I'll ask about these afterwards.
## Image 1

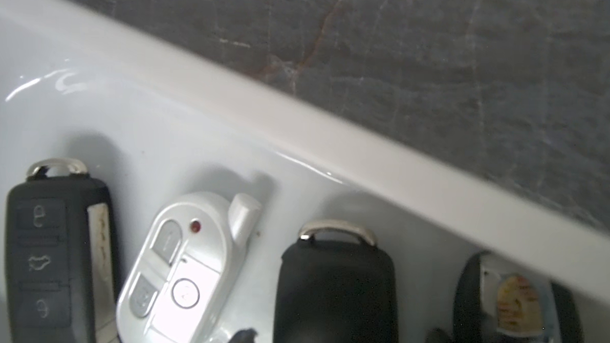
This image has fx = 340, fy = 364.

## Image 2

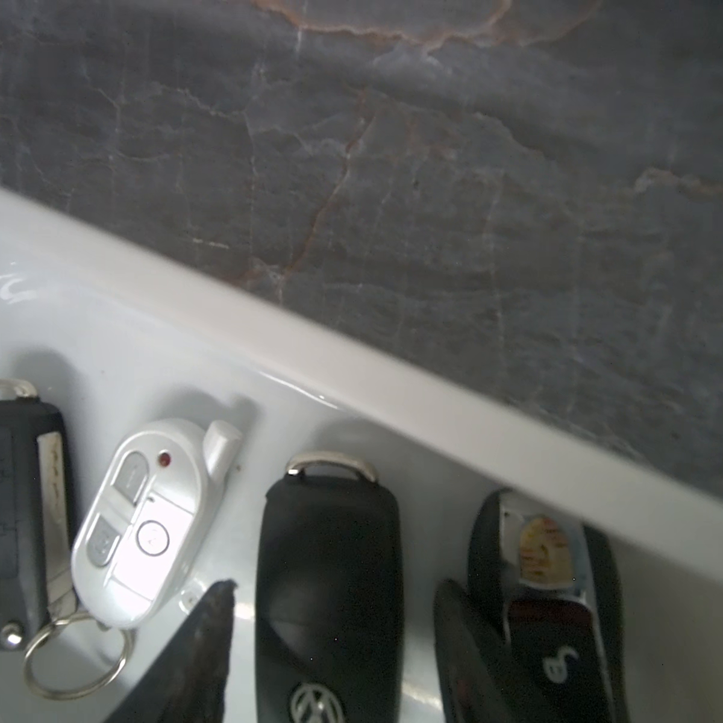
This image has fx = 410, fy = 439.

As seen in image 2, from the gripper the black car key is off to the left.
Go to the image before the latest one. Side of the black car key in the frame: left.
